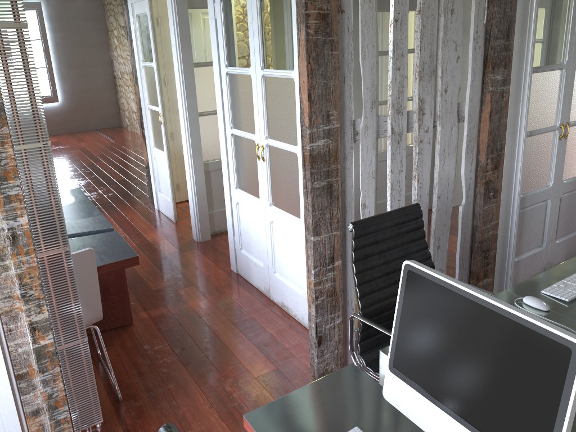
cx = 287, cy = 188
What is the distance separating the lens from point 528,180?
340cm

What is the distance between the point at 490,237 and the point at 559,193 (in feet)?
2.75

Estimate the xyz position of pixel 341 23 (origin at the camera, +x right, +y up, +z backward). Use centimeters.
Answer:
(24, 75, -226)

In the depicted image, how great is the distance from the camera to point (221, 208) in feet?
15.8

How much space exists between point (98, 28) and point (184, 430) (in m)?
10.1

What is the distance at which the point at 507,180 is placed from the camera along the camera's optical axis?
316 centimetres

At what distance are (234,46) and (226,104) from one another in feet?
1.41

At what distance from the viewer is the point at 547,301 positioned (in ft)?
6.58

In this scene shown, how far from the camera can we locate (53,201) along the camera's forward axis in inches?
70.9

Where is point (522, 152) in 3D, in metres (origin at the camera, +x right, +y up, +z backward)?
(1.48, 0.22, -3.14)

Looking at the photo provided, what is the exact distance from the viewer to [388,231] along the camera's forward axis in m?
2.24

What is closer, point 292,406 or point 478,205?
point 292,406

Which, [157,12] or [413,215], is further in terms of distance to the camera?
[157,12]

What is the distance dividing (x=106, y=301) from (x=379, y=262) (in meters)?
1.93

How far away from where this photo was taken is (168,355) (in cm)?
300

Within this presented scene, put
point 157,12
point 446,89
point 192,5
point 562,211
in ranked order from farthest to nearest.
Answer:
1. point 157,12
2. point 192,5
3. point 562,211
4. point 446,89

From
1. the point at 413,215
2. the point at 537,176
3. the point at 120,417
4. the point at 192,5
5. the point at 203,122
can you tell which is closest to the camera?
the point at 413,215

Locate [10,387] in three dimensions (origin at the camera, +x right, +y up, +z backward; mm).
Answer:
(-1057, -761, -1897)

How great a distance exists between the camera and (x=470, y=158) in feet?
9.79

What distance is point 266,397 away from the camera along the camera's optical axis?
2608 mm

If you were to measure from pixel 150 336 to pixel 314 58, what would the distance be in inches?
82.3

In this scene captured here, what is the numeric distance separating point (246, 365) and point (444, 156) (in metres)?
1.66

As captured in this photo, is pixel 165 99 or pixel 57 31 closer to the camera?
pixel 165 99
